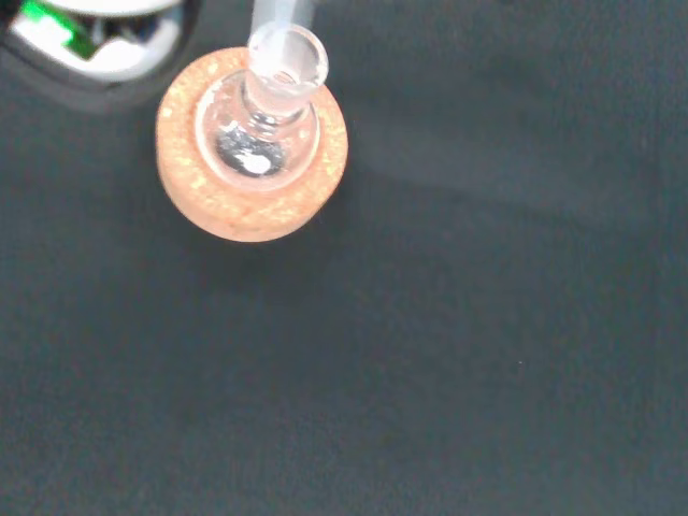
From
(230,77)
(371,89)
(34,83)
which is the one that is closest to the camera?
(230,77)

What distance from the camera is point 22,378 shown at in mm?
255

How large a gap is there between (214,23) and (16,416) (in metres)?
0.189

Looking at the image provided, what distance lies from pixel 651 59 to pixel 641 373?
0.585ft

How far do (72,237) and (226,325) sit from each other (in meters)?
0.072

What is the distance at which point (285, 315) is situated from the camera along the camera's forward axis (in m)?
0.288

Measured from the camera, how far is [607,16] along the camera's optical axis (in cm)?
37.3

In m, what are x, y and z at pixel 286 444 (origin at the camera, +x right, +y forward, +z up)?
(-0.025, 0.277, -0.078)

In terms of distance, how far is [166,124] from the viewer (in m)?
0.260

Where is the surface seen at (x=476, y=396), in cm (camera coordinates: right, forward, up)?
(6.0, 30.5, -6.4)

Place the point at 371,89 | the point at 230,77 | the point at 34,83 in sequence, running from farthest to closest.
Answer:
the point at 371,89, the point at 34,83, the point at 230,77

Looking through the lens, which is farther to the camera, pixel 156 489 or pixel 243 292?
pixel 243 292

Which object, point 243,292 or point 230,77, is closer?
point 230,77

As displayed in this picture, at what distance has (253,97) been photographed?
0.225m

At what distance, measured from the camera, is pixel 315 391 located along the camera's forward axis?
11.22 inches

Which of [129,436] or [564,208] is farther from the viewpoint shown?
[564,208]

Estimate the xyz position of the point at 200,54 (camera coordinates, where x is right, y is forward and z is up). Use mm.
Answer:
(-67, 302, 94)

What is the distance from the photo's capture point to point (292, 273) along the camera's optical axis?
0.293 metres

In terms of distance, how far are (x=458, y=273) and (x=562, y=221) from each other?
0.066 metres

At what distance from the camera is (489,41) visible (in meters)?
0.348

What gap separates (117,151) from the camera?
11.13 inches

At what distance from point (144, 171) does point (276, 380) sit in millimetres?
106

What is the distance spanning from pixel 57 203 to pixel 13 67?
6.2 cm
